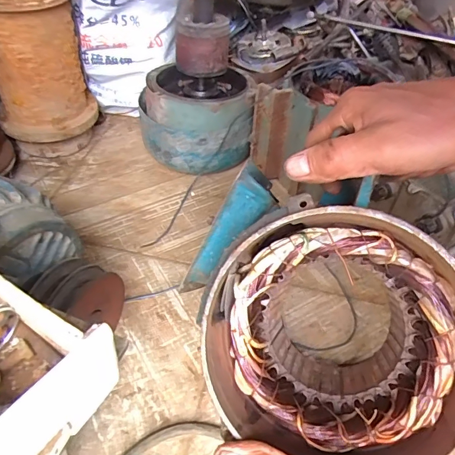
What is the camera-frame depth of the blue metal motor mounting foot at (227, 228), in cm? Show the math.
Opposite edges: (251, 161), (182, 292)
Real span across the view ≈ 11.6 cm
Apparent span = √((251 − 182)² + (292 − 161)²) = 148 px
Focal length ≈ 420 px
Depth = focal length × real span ÷ apparent span = 420 × 11.6 ÷ 148 = 32.9 cm
